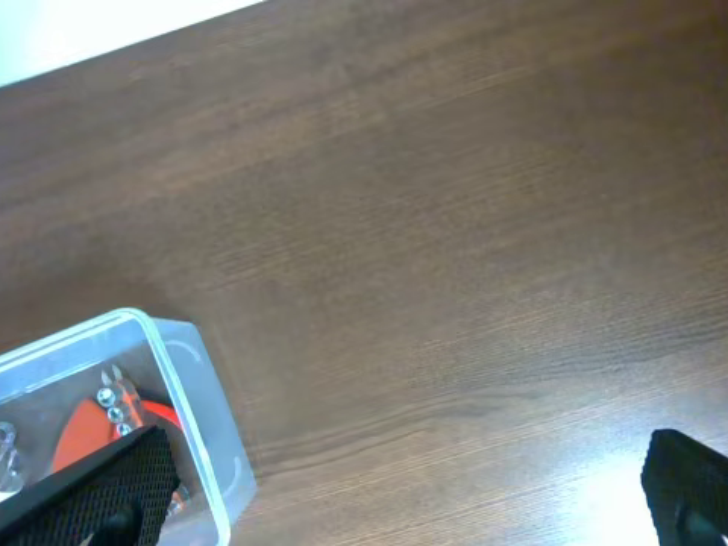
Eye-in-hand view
Has point (718, 251) got more than 60 cm of space between it and the camera?
(A) Yes
(B) No
B
What is the distance between the camera and point (666, 514)?
(A) 8.3 cm
(B) 17.0 cm
(C) 34.7 cm
(D) 4.1 cm
A
Let me know the depth of point (507, 219).
(A) 85.7 cm
(B) 172.0 cm
(C) 42.7 cm
C
